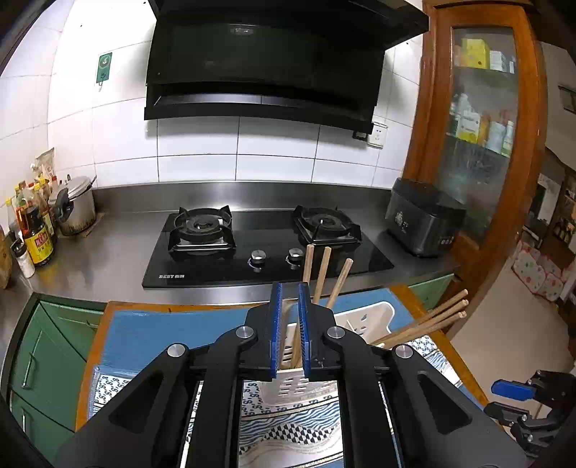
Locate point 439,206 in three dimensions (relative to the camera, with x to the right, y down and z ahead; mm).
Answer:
(497, -88, 619)

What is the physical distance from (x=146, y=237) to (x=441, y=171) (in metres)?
1.28

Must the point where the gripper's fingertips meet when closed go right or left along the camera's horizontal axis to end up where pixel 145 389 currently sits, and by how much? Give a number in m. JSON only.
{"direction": "left", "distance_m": 0.046}

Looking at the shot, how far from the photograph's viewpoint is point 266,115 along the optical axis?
715 mm

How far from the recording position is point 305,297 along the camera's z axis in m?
0.11

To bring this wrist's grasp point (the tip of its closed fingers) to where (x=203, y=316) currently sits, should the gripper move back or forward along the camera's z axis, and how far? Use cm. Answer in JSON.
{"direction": "forward", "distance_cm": 27.7}

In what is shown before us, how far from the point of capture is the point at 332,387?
0.880 feet

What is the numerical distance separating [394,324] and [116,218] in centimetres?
103.3

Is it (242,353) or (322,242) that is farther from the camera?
(322,242)

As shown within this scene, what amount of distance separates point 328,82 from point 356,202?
582 mm

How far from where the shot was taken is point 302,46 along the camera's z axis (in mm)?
576

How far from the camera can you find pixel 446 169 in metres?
0.84

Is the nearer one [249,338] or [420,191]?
[249,338]

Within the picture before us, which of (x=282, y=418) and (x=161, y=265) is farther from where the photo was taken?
(x=161, y=265)

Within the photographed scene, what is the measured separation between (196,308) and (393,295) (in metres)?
0.48

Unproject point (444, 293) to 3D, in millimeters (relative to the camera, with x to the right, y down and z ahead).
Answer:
(688, 270, 793)

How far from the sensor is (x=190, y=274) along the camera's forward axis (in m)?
0.53

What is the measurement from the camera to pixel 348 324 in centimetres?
28.6

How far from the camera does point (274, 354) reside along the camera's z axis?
0.07 metres

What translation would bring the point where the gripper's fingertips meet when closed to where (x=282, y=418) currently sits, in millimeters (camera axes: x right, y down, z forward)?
(-12, 242, 113)

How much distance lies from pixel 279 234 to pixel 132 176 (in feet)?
2.18

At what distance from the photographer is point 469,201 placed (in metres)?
0.74

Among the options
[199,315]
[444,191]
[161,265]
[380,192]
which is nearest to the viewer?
[199,315]

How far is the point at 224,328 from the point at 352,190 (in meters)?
0.85

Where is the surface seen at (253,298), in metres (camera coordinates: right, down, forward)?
(-0.087, 0.153, 0.499)

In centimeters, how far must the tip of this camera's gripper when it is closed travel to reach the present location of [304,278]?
10.8

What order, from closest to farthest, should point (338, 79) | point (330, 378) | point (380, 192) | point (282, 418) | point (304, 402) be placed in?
1. point (330, 378)
2. point (282, 418)
3. point (304, 402)
4. point (338, 79)
5. point (380, 192)
